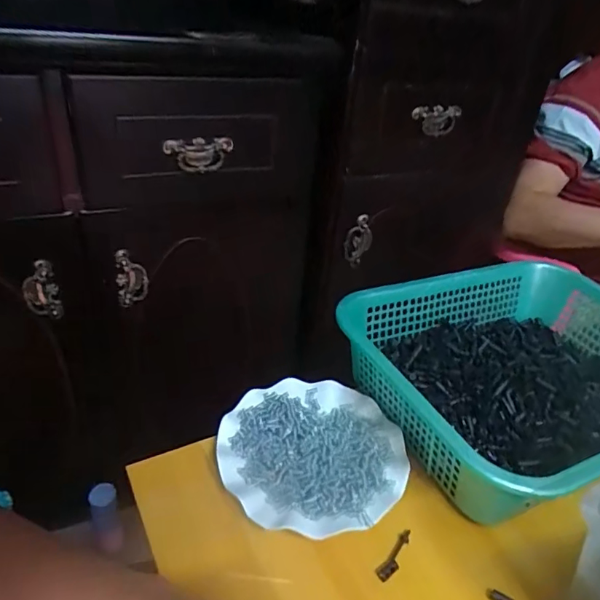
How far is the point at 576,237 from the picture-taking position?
2.995 ft

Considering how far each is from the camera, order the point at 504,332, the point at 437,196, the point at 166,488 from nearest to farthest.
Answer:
1. the point at 166,488
2. the point at 504,332
3. the point at 437,196

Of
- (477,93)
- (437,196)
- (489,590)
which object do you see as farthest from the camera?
(437,196)

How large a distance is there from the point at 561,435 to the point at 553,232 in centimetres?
53.4

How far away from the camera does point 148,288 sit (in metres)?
0.712

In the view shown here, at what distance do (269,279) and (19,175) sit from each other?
368 mm

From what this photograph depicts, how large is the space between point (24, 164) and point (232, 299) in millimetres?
352

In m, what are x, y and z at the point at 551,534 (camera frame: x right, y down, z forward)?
(0.222, 0.207, 0.434)

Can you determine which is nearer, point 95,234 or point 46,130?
point 46,130

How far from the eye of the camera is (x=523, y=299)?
0.719m

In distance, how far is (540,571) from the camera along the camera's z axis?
1.351 ft

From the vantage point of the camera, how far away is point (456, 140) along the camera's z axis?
0.773m

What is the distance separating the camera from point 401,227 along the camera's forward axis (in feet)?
2.838

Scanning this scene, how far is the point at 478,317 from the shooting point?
692mm

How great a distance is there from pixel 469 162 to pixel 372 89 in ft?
0.768

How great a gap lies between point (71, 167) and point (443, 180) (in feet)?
1.863

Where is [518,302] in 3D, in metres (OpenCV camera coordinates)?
(0.318, 0.004, 0.718)

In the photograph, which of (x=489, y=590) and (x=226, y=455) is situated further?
(x=226, y=455)

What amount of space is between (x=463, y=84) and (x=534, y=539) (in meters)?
0.637

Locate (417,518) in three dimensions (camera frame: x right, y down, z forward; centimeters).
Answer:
(10.7, 19.9, 44.8)

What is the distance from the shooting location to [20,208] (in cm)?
57.4

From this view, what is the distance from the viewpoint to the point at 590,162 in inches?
36.65
